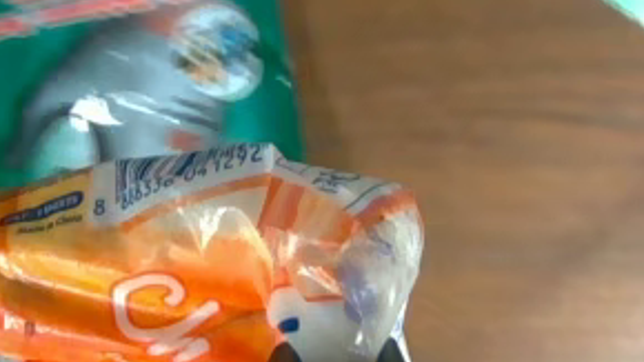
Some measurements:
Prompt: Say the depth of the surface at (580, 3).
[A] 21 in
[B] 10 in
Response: [B] 10 in

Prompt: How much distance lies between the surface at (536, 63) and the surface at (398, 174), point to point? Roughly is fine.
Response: 3 in

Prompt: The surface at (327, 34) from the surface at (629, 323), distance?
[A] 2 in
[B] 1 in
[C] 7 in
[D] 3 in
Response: [C] 7 in

